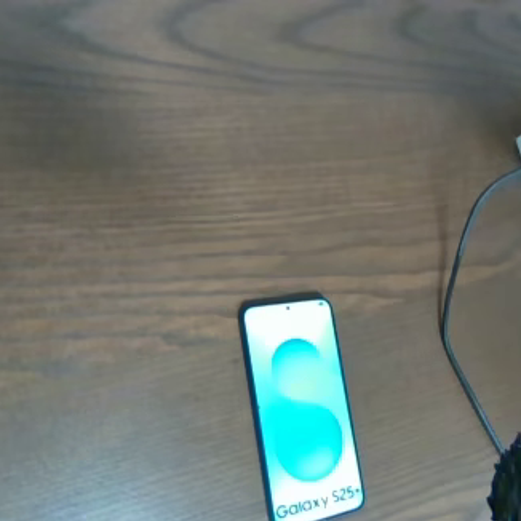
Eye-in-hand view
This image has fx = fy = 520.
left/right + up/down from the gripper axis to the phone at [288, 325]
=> right: 3.3 cm and down: 12.1 cm
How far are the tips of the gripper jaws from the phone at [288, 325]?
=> ~29.0 cm
